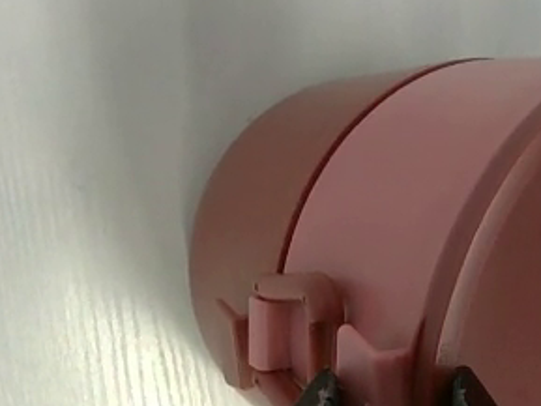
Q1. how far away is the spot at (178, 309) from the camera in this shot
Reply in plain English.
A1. I'd say 28.6 centimetres.

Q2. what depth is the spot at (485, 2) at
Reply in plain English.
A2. The camera is 32.8 centimetres from the spot at (485, 2).

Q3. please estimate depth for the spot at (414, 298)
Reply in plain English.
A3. Approximately 13.1 centimetres.

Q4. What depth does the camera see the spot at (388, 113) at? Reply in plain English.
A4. Looks like 17.0 centimetres.

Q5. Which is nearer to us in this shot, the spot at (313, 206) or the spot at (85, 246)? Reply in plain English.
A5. It's the spot at (313, 206).

